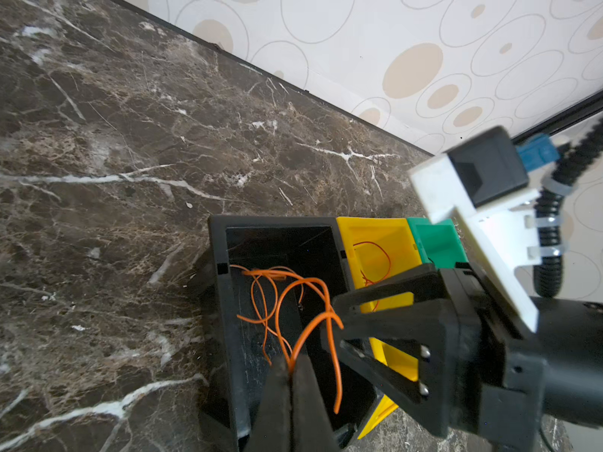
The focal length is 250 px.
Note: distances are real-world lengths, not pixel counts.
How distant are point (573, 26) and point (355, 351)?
635 mm

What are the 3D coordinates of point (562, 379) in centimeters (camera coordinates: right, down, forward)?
(12.1, 6.7, 12.3)

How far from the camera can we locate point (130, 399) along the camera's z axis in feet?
0.56

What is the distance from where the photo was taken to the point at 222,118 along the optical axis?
0.30 m

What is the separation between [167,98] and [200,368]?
10.04 inches

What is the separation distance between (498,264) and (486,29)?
0.48 meters

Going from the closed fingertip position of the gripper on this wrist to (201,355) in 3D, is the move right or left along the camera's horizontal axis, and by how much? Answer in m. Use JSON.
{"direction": "left", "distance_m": 0.077}

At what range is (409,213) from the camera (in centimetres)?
48.3

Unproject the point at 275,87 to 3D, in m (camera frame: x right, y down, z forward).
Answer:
(-0.040, -0.196, 0.382)

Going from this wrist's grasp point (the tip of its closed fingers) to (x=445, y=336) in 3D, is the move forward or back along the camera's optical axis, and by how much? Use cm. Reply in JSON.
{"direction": "forward", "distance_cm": 3.2}

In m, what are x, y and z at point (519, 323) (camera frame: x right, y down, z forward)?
(0.100, 0.042, 0.122)

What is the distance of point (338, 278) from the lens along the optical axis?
224mm

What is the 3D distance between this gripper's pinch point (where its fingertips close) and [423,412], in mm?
92

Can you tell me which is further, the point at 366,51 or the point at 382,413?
the point at 366,51

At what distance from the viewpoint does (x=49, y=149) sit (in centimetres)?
19.0

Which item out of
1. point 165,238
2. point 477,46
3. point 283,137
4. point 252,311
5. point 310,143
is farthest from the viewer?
point 477,46

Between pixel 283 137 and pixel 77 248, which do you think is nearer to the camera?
pixel 77 248

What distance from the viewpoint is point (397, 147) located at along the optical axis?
55.6 cm

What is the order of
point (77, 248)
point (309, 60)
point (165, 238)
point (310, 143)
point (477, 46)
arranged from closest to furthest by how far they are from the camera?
point (77, 248) < point (165, 238) < point (310, 143) < point (309, 60) < point (477, 46)

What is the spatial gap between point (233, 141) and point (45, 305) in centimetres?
22.0

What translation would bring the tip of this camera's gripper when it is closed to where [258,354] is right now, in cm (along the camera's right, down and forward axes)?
(-3.4, 5.8, 13.5)

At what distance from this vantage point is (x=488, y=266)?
13.3 centimetres

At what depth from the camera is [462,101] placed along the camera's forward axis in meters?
0.56

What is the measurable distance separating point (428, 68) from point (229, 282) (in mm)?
520

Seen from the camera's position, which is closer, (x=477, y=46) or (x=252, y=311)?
(x=252, y=311)

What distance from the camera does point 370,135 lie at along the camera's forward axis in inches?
19.82

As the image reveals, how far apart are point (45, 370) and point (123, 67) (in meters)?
0.26
